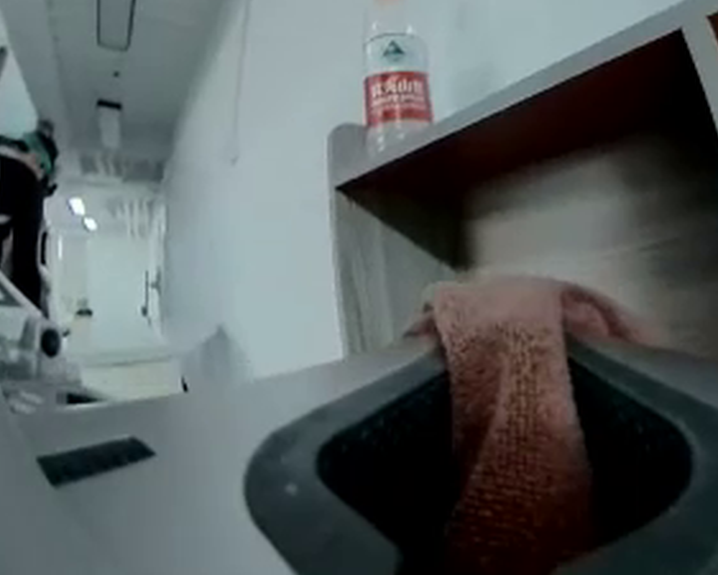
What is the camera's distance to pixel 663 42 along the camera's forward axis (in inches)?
3.95

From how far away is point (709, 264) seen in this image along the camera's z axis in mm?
192

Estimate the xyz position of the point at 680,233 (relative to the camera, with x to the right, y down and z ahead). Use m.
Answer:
(0.216, -0.022, 0.205)

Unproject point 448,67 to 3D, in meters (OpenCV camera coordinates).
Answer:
(0.089, -0.243, 0.379)

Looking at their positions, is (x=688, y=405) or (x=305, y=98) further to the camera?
(x=305, y=98)

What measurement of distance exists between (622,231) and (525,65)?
18.1 cm

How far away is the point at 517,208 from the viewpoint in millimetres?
330

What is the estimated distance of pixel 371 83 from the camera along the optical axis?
0.331 metres

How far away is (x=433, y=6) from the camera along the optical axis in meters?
0.388

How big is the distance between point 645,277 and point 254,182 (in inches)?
39.25

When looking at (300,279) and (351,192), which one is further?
(300,279)

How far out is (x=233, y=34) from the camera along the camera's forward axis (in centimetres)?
140.0

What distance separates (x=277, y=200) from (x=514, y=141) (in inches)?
29.15

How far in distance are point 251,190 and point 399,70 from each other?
843mm

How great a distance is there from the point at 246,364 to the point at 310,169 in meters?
0.743

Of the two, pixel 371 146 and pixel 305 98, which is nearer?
pixel 371 146

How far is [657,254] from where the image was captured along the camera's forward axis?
0.223m

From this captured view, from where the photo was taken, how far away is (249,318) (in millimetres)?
1191

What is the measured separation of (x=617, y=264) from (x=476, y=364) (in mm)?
224

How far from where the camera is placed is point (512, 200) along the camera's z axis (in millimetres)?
333

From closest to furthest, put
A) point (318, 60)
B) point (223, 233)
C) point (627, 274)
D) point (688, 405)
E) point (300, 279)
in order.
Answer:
point (688, 405), point (627, 274), point (318, 60), point (300, 279), point (223, 233)

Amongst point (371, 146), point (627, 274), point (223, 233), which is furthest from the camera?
point (223, 233)

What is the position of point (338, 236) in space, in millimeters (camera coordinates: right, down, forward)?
(-19, -44, 353)
